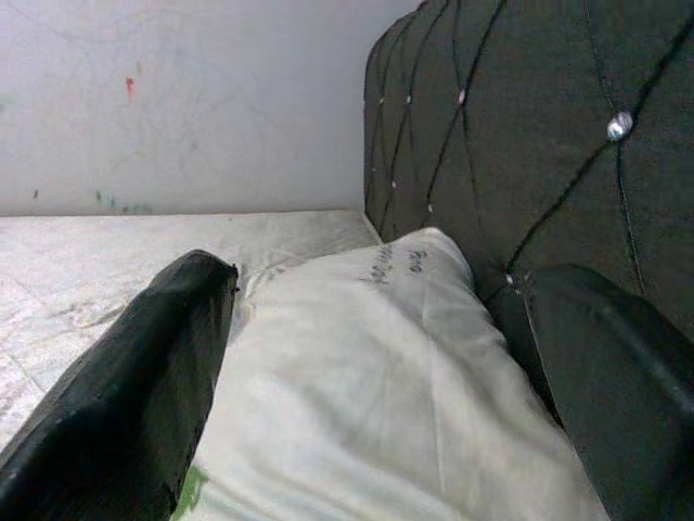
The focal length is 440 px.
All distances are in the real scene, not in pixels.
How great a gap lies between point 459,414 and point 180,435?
0.23 meters

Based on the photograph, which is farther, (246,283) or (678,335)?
(246,283)

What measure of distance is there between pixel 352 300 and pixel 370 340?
70 mm

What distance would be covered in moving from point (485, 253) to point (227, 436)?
34.4cm

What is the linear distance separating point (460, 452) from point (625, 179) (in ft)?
0.66

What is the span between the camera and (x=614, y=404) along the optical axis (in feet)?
0.24

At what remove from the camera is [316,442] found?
25.7 cm

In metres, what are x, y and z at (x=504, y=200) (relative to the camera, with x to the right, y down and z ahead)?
(0.163, -0.057, 0.453)

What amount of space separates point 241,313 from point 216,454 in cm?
24.2

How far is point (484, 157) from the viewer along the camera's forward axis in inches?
19.65

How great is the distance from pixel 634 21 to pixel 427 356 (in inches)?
9.94

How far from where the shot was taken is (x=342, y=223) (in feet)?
4.23

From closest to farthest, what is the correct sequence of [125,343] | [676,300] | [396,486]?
1. [125,343]
2. [396,486]
3. [676,300]

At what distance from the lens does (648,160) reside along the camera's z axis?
0.27m

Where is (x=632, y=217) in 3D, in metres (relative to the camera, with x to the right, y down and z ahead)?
(0.183, -0.024, 0.282)

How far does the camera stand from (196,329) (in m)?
0.08

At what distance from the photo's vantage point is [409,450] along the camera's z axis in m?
0.24

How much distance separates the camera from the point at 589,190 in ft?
1.06

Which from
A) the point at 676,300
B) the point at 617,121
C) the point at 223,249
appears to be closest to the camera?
the point at 676,300

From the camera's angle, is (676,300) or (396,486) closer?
(396,486)

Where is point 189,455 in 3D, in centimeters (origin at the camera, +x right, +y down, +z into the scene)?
(-2.8, 3.6, 7.9)

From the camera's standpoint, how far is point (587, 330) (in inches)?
3.10

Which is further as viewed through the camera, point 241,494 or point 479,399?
point 479,399
